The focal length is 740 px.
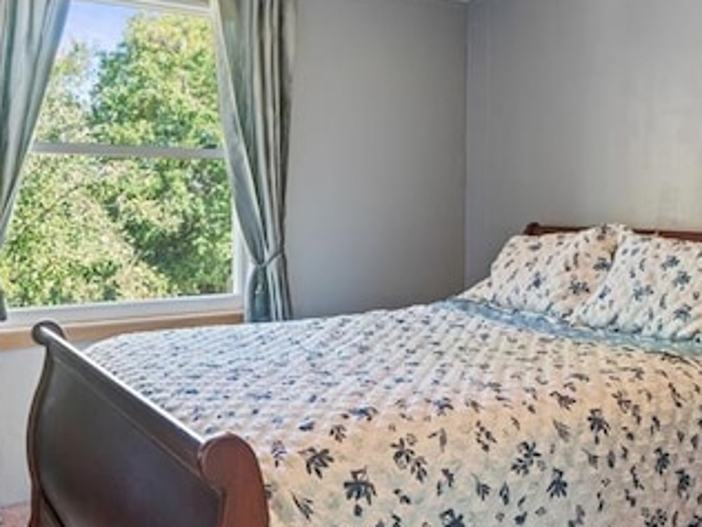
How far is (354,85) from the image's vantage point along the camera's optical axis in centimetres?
389

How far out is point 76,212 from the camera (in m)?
3.41

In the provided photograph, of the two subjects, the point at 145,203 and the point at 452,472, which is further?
the point at 145,203

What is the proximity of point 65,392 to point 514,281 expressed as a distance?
1753mm

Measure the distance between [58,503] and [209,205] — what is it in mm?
1678

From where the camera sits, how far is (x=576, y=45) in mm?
3427

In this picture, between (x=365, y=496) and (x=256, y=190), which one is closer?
(x=365, y=496)

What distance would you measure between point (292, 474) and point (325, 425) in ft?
0.57

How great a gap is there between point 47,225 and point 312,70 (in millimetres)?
1446

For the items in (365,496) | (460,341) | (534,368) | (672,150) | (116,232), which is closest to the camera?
(365,496)

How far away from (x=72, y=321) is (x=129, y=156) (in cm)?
77

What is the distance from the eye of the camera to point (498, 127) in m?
4.01

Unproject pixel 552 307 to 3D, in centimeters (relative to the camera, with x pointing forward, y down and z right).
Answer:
(285, 17, 79)

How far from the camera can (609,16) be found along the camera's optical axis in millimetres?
3212

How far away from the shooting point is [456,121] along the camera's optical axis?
421 centimetres

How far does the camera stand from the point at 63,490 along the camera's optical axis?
7.45ft

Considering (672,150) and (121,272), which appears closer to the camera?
(672,150)

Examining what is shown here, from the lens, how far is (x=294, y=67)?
3.68 metres

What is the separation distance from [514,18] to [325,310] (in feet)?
6.05

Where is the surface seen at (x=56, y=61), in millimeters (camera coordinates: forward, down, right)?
(3294, -886, -1274)

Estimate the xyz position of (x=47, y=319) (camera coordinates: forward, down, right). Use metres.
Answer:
(3.35, 0.23, -1.30)

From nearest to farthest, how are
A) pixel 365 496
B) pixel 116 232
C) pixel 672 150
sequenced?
pixel 365 496
pixel 672 150
pixel 116 232

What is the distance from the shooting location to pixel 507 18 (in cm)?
389
